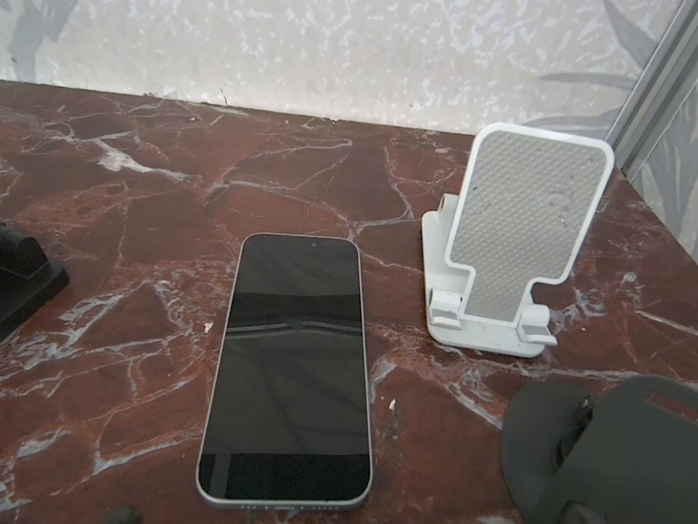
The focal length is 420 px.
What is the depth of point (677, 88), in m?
0.394
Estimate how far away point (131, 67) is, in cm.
40.1
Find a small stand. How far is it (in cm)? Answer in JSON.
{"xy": [501, 235], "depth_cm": 21.2}
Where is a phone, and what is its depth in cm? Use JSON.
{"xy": [286, 442], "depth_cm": 17.9}
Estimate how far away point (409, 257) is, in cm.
27.7
